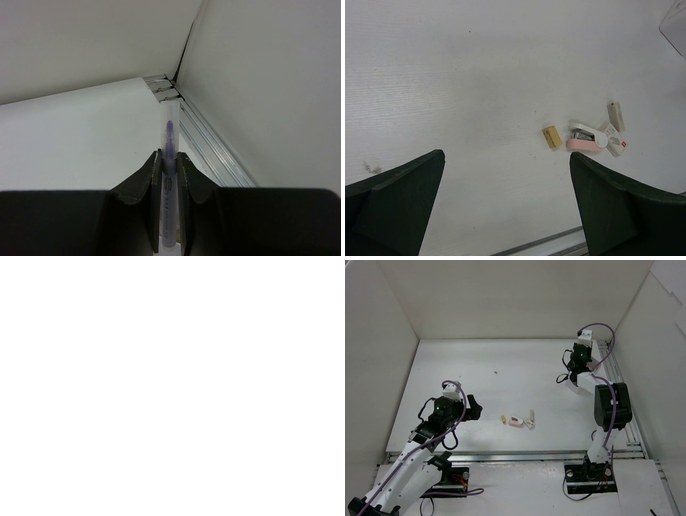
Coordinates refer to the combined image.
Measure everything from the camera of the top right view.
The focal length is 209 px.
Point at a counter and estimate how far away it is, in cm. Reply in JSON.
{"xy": [479, 80], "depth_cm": 31.1}
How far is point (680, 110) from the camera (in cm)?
44.8
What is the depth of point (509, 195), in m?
0.302
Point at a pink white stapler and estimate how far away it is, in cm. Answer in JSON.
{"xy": [586, 140], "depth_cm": 33.1}
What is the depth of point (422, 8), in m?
0.298
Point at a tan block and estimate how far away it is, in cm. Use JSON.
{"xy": [551, 137], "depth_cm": 31.7}
